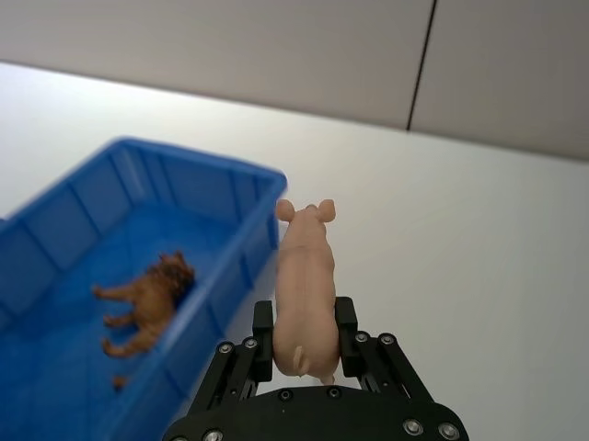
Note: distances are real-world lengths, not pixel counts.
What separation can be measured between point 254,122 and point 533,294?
377 millimetres

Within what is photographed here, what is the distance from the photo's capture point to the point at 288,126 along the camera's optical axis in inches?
19.18

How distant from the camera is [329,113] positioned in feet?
1.657

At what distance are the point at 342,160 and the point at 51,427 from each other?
35.7 centimetres

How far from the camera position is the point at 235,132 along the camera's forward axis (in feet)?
1.577

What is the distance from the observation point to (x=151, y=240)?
13.42 inches

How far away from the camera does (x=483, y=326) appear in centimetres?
27.1

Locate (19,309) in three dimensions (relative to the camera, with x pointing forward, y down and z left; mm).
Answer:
(284, 70, 216)

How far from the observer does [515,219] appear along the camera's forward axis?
1.152 feet

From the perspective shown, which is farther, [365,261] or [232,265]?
[365,261]

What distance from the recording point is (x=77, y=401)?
239 millimetres

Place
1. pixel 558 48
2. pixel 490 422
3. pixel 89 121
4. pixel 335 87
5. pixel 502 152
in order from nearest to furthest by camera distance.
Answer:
pixel 490 422 < pixel 558 48 < pixel 502 152 < pixel 335 87 < pixel 89 121

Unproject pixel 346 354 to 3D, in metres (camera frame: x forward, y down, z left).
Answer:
(0.145, 0.054, -0.022)

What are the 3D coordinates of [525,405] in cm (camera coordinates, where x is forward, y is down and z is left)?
(23.1, 11.9, -15.0)

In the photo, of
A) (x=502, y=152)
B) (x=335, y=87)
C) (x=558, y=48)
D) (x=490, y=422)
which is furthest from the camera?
(x=335, y=87)

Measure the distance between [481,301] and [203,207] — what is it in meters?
0.259

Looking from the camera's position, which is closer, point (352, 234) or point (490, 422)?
point (490, 422)

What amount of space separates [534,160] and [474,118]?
0.275 ft

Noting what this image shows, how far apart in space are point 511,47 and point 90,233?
0.457m

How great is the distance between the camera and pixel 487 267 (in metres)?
0.310

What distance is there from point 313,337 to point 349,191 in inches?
10.15

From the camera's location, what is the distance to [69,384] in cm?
24.7

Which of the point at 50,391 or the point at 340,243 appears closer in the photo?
the point at 50,391
